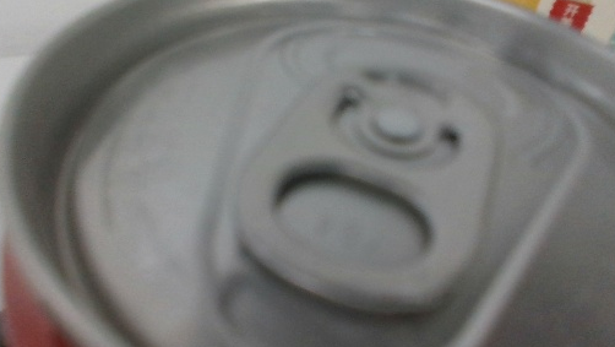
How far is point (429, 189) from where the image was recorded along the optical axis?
0.202 meters

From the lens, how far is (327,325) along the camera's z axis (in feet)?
0.534

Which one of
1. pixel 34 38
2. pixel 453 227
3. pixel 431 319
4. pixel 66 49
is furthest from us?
pixel 34 38

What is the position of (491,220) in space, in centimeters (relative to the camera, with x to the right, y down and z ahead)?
(6.3, 1.6, 19.4)

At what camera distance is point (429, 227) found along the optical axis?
0.631ft

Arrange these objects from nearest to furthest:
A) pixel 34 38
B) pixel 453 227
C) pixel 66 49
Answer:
pixel 453 227
pixel 66 49
pixel 34 38

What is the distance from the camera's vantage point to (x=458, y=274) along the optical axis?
0.584 ft

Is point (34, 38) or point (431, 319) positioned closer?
point (431, 319)

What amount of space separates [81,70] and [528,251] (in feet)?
0.584

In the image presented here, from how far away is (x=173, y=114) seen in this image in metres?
0.215

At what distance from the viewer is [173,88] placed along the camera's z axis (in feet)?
0.733

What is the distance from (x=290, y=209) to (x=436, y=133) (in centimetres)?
6.9

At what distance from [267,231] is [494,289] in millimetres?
73

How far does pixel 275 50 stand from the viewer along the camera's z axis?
0.776 ft

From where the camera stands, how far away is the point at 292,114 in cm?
22.0

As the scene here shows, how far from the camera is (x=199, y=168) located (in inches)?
7.94

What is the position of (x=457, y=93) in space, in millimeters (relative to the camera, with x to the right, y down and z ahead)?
(61, -32, 227)

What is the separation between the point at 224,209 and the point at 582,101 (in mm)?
138

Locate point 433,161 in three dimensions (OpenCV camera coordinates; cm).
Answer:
(4.7, -0.5, 21.1)

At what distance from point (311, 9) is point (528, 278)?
14.3 cm

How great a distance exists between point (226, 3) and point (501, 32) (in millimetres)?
114

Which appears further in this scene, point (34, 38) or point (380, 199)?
point (34, 38)

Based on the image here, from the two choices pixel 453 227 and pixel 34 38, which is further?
pixel 34 38
